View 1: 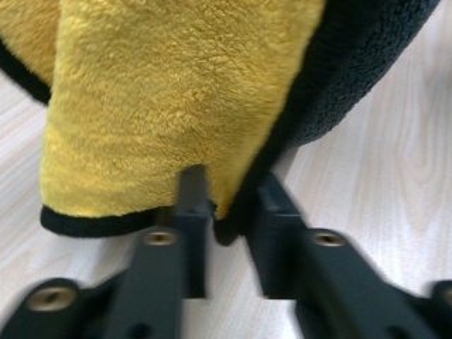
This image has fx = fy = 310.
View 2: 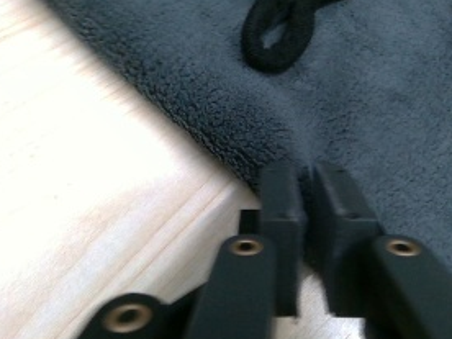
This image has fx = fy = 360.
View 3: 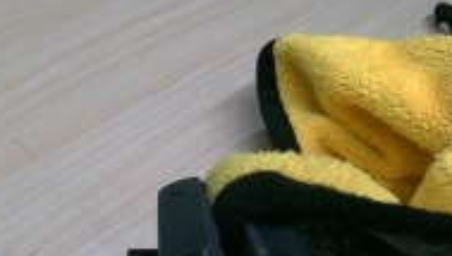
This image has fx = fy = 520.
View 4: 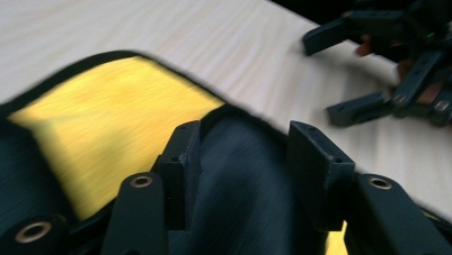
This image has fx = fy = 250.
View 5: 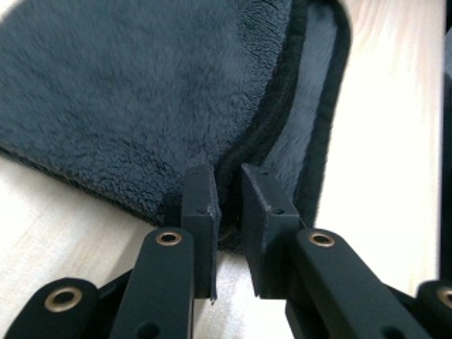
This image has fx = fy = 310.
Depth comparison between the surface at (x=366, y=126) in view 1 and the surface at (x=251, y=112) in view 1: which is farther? The surface at (x=366, y=126) in view 1
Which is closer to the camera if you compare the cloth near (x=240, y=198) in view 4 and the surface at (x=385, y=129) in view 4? The cloth near (x=240, y=198) in view 4
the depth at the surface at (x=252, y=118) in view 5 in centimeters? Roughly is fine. 15cm
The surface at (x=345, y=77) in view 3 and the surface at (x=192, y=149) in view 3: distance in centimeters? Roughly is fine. 7cm
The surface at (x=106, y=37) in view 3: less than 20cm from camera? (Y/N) N
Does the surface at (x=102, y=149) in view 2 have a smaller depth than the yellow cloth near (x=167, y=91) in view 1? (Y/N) N
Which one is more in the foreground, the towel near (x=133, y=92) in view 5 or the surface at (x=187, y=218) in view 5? The surface at (x=187, y=218) in view 5
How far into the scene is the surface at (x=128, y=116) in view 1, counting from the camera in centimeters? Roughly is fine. 10cm
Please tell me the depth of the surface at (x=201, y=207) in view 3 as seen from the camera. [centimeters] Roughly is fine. 10cm
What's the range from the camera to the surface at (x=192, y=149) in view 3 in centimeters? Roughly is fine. 24cm
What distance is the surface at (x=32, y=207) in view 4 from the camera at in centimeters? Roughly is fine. 11cm
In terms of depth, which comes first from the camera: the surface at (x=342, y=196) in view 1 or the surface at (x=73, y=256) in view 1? The surface at (x=73, y=256) in view 1
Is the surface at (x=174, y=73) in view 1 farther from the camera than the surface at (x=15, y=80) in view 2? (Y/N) N
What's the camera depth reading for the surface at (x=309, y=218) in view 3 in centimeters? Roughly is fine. 10cm
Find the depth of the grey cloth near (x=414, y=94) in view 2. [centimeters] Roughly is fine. 12cm
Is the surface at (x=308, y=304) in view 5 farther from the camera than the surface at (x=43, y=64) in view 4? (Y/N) N
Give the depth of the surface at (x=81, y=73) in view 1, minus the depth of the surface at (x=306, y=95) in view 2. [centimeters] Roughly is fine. -3cm
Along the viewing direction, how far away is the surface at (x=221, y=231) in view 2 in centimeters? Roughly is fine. 11cm
